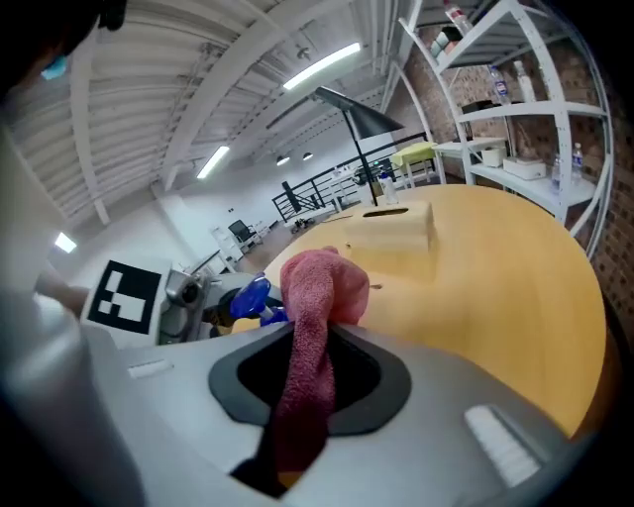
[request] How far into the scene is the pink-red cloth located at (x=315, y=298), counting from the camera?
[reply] About 95 millimeters.
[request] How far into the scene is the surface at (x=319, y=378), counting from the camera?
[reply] About 77 millimeters.
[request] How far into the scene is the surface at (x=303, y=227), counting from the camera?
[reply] About 3660 millimeters.
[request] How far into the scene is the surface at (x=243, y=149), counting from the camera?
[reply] About 3824 millimeters.
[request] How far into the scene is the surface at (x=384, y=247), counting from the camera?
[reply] About 372 millimeters.
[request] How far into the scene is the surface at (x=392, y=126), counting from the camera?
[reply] About 292 millimeters.
